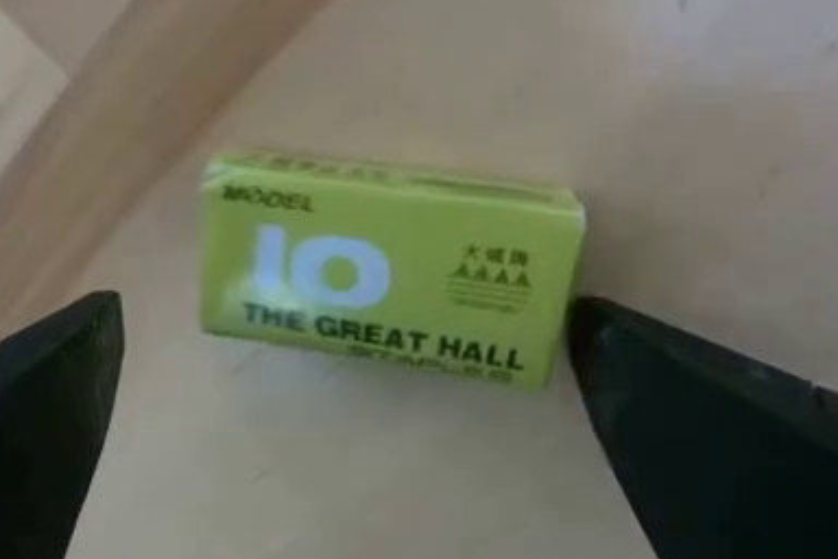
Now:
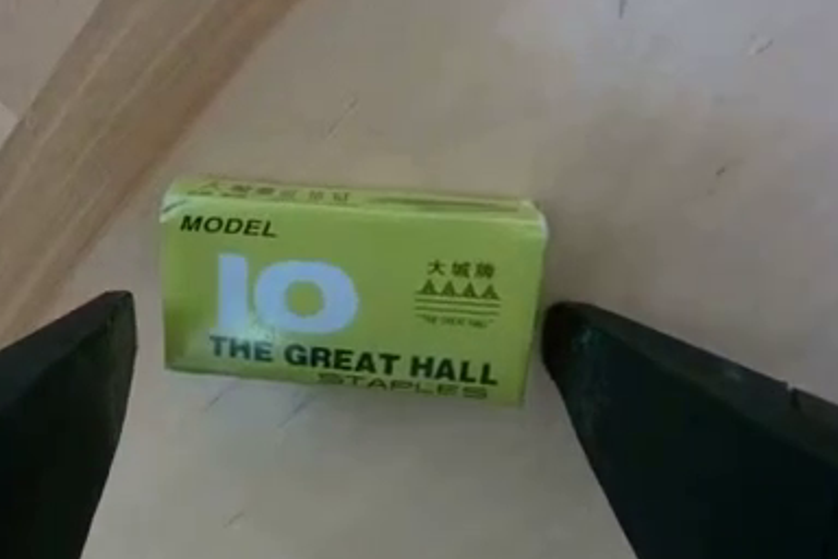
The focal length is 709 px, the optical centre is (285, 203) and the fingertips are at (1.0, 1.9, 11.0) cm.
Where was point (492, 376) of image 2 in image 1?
[518, 362]
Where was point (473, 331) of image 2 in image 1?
[502, 317]
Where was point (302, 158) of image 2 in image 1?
[346, 131]
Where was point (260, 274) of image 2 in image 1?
[298, 246]
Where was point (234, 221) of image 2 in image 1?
[275, 194]
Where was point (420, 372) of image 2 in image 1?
[447, 352]
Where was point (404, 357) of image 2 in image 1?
[433, 336]
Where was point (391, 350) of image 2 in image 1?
[420, 329]
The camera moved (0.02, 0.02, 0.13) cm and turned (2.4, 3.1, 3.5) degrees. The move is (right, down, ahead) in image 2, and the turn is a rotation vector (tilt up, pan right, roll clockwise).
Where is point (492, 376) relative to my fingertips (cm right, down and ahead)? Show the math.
Same point in image 1: (518, 362)
Lens distortion: small
With the camera's turn undone = (518, 362) rotated by (-2.4, -3.1, -3.5) degrees = (488, 377)
Parallax in x = 488 - 492 = -4 px, too small to triangulate
Estimated depth: about 9.3 cm
Right of the camera = (x - centre x) * depth / focal length = (492 - 285) * 9.3 / 709 = 2.7 cm
Down from the camera = (y - centre y) * depth / focal length = (376 - 203) * 9.3 / 709 = 2.3 cm
Offset = (right, down, depth) - fingertips = (2.7, 2.3, 9.3) - (1.0, 1.9, 11.0) = (1.7, 0.4, -1.7) cm
Between the fingers? yes
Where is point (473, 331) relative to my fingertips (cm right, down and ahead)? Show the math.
Same point in image 1: (502, 317)
Lens distortion: small
With the camera's turn undone = (502, 317) rotated by (-2.4, -3.1, -3.5) degrees = (469, 333)
Parallax in x = 469 - 473 = -4 px, too small to triangulate
Estimated depth: about 9.2 cm
Right of the camera = (x - centre x) * depth / focal length = (473 - 285) * 9.2 / 709 = 2.4 cm
Down from the camera = (y - centre y) * depth / focal length = (331 - 203) * 9.2 / 709 = 1.7 cm
Offset = (right, down, depth) - fingertips = (2.4, 1.7, 9.2) - (1.0, 1.9, 11.0) = (1.4, -0.2, -1.8) cm
Between the fingers? yes
